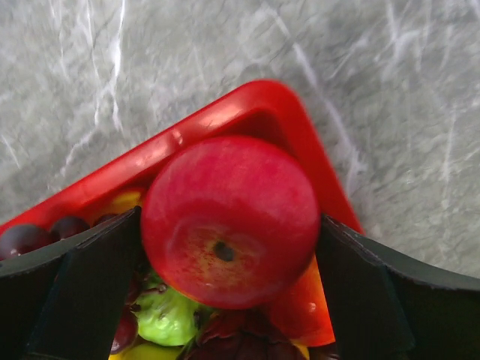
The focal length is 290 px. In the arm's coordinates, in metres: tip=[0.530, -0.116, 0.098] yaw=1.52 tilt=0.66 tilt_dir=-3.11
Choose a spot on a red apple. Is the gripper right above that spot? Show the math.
Red apple: at (230, 213)
Going straight down, the gripper lands at: (227, 216)
Error right in the image ≈ 0.005 m
Error up in the image ≈ 0.014 m
Image right, in the arm's axes = (cos(yaw), sin(yaw)) = (cos(1.52), sin(1.52)) = (0.051, 0.999)
Image up, in the arm's axes = (-sin(yaw), cos(yaw)) = (-0.999, 0.051)
Move = error right × image right + error up × image up = 0.005 × (0.051, 0.999) + 0.014 × (-0.999, 0.051) = (-0.014, 0.006) m
Goal = tip + move = (0.530, -0.116) + (-0.014, 0.006) = (0.516, -0.110) m
Distance to move = √((-0.014)² + 0.006²) = 0.015 m
Lined up (within 0.02 m)? 0.015 < 0.02, so yes
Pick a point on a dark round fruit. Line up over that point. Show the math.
Dark round fruit: at (67, 226)
Going straight down, the gripper lands at: (227, 216)
Error right in the image ≈ -0.080 m
Error up in the image ≈ -0.005 m
Image right, in the arm's axes = (cos(yaw), sin(yaw)) = (cos(1.52), sin(1.52)) = (0.051, 0.999)
Image up, in the arm's axes = (-sin(yaw), cos(yaw)) = (-0.999, 0.051)
Move = error right × image right + error up × image up = -0.080 × (0.051, 0.999) + (-0.005) × (-0.999, 0.051) = (0.001, -0.080) m
Goal = tip + move = (0.530, -0.116) + (0.001, -0.080) = (0.531, -0.196) m
Distance to move = √(0.001² + (-0.080)²) = 0.080 m
Lined up already (within 0.02 m)? 0.080 ≥ 0.02, so no
